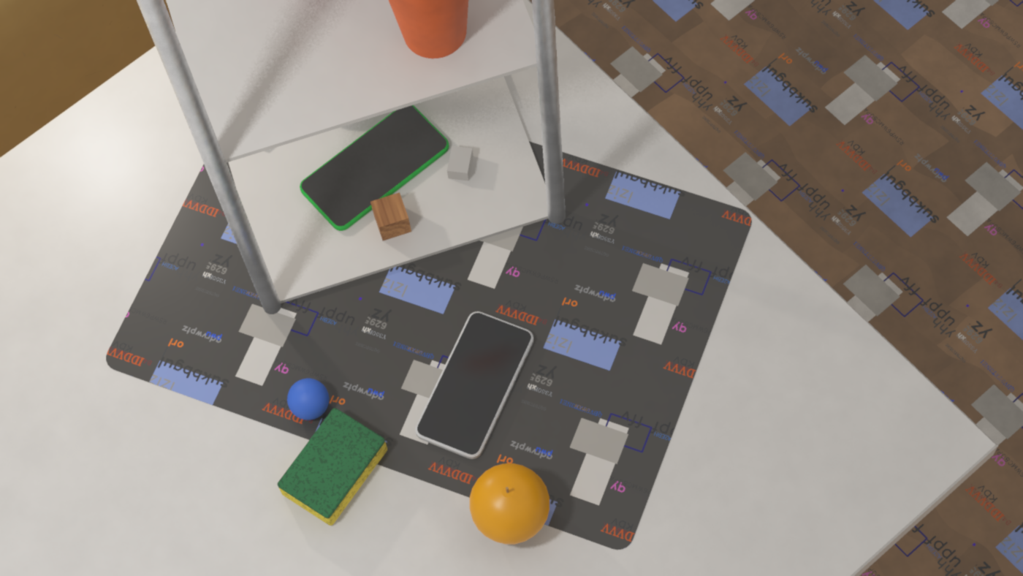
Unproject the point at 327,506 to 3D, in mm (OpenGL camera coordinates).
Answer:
(-171, -204, -1772)

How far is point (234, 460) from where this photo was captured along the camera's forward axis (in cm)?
182.7

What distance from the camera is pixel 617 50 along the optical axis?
2.755 m

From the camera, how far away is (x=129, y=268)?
191.9cm

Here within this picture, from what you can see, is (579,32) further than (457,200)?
Yes

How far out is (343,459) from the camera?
1.791 metres

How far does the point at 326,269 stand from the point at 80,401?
273 mm

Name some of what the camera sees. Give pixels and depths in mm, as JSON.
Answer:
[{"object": "phone", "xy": [373, 167], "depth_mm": 1938}, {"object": "ball", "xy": [307, 399], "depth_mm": 1807}]

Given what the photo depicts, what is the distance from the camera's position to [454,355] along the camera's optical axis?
1.851 m

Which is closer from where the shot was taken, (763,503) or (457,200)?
(763,503)

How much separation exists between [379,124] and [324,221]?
0.392 ft

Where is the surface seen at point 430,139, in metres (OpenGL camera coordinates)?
(-0.083, 0.151, -1.948)

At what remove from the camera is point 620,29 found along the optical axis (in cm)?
276.9

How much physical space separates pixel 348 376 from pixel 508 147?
0.960ft

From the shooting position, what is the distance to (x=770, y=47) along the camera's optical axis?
2.743 meters

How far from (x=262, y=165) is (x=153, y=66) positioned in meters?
0.178

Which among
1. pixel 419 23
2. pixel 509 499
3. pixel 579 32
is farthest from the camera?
pixel 579 32

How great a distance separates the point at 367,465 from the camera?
1790 millimetres
